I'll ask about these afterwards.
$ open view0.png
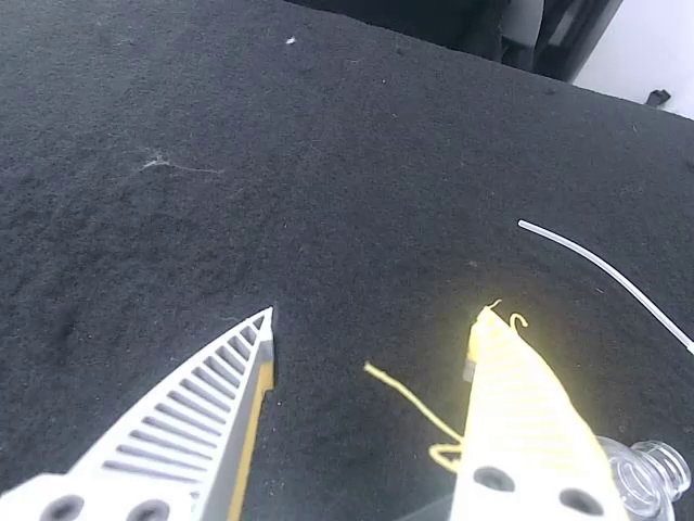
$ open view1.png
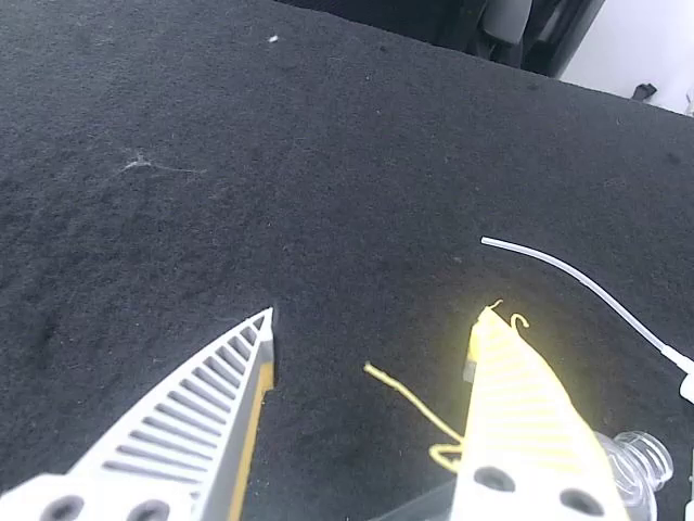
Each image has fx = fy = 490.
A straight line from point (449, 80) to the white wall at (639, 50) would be 144.6 cm long.
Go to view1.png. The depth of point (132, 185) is 26.0 cm.
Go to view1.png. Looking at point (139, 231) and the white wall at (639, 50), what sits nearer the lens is point (139, 231).
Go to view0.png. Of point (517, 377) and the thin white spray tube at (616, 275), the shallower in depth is point (517, 377).
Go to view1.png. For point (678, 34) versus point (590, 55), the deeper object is point (590, 55).
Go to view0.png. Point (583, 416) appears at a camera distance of 20.6 cm.
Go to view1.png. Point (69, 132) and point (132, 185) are 5.9 cm apart.
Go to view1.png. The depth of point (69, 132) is 28.2 cm.
